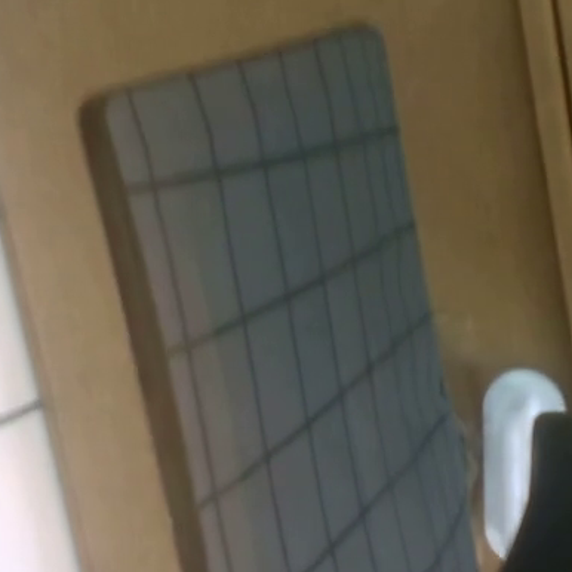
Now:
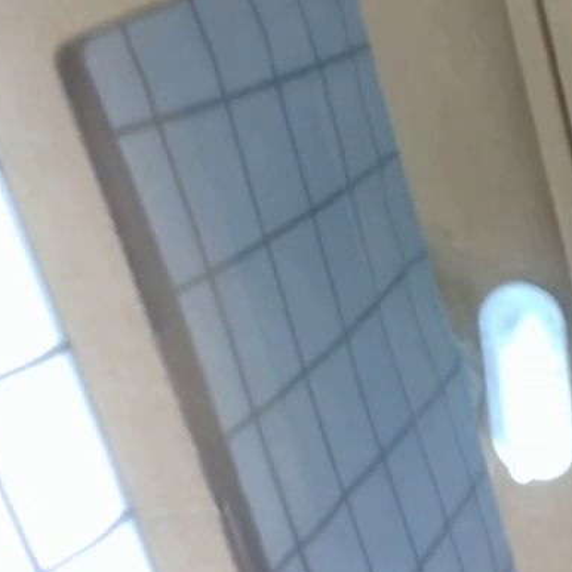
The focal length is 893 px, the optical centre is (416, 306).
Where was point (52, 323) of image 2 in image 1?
[28, 380]
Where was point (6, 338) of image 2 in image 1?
out of view
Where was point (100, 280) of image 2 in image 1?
[93, 342]
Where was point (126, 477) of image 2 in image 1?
[88, 548]
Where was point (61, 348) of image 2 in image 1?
[33, 407]
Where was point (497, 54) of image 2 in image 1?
[522, 156]
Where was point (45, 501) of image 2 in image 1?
[2, 566]
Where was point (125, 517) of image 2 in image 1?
out of view
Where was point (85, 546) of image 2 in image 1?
out of view
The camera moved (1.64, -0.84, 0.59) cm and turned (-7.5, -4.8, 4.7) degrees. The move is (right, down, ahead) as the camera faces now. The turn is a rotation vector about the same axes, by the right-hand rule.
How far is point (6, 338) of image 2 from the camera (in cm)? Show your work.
In image 1: out of view, so can't triangulate
Depth ≈ 22.4 cm
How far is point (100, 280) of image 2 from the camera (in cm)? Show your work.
In image 1: (93, 342)
Lens distortion: small
Without the rotation = (93, 342) rotated by (7.5, 4.8, -4.7) degrees = (174, 248)
Disparity in x = 174 - 100 = 74 px
Pixels from centre = 174 - 416 = -242 px
Depth = (focal length · move right - pixels from centre · move ahead) / disparity = (893 · 1.64 - (-242) · 0.59) / 74 = (1464.52 - (-142.78)) / 74 = 1607.3 / 74 = 21.7 cm
